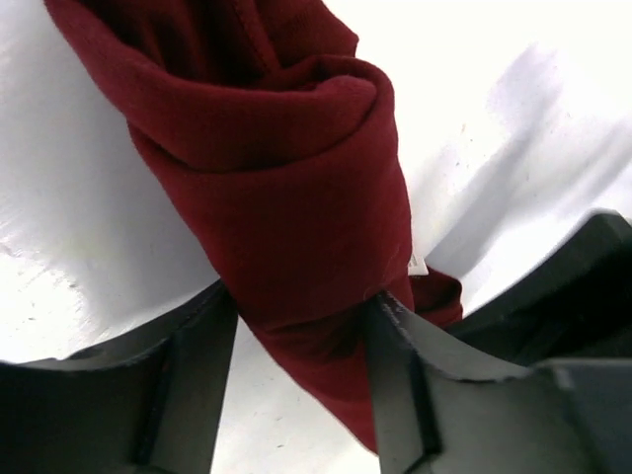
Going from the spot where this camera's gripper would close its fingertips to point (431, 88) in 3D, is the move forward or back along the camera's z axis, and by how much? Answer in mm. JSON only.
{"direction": "forward", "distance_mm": 23}

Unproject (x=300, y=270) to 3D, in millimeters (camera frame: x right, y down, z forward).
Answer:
(-4, 9, 119)

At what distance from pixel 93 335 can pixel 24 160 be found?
6.4 cm

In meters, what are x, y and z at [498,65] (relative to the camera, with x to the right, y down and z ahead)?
(0.090, -0.085, 0.187)

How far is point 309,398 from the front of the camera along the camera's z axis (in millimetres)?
219

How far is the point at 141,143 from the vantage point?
102 mm

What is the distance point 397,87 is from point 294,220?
3.47 inches

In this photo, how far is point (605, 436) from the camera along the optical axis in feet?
0.098

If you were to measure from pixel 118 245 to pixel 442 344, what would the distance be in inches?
4.14

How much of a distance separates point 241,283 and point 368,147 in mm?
56

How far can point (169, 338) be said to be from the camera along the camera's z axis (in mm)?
85

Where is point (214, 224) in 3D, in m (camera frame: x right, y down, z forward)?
(-0.028, -0.004, 0.107)

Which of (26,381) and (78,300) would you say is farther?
(78,300)

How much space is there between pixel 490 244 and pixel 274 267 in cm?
18.8

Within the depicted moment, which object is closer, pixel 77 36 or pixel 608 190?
pixel 77 36

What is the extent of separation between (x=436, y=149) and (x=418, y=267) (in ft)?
0.208

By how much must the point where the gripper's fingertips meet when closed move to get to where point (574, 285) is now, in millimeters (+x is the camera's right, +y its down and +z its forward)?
(117, 2, 14)

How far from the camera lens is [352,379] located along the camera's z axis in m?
0.149

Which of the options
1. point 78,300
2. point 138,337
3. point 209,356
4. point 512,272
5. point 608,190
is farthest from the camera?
point 608,190

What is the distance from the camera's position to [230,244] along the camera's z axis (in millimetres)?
111

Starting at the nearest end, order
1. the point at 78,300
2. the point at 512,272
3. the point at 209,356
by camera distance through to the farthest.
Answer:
the point at 209,356 < the point at 78,300 < the point at 512,272

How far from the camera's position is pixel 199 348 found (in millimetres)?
98

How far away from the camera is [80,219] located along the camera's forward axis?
11.9cm

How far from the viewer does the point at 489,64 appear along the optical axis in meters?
0.184

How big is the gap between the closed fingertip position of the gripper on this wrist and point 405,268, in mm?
42

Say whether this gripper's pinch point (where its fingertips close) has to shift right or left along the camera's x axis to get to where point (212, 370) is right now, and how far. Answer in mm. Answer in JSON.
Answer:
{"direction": "left", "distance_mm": 23}
